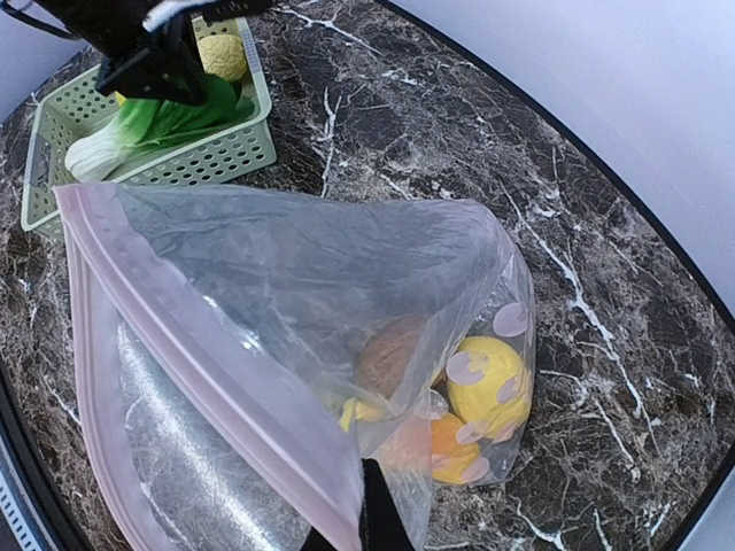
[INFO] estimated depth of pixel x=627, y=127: 34 cm.
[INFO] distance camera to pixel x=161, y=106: 33 cm.
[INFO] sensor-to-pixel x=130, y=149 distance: 35 cm.
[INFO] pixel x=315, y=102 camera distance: 42 cm.
